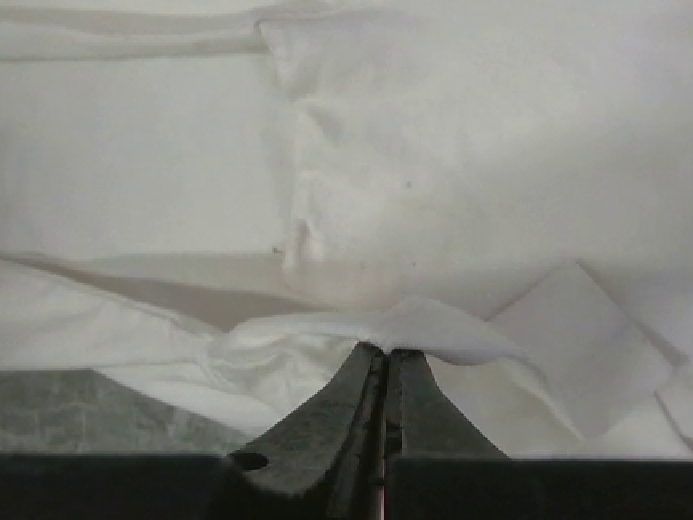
In this picture, how far from the camera is pixel <344, 440> (m)? Number only. 0.083
In this picture, how far from the camera is pixel <79, 263> (m)? Number only. 0.308
In this picture, how far from the camera is pixel <7, 58> (m)? Number only. 0.295
In this picture, how far from the camera is pixel <528, 348> (m)? Number only. 0.228
In this picture, how far from the camera is pixel <242, 149> (m)? Number only. 0.256
In this picture, how far from the camera is pixel <124, 175> (m)? Number only. 0.283
What distance separates pixel <224, 232> from the camera (m)? Number only. 0.269
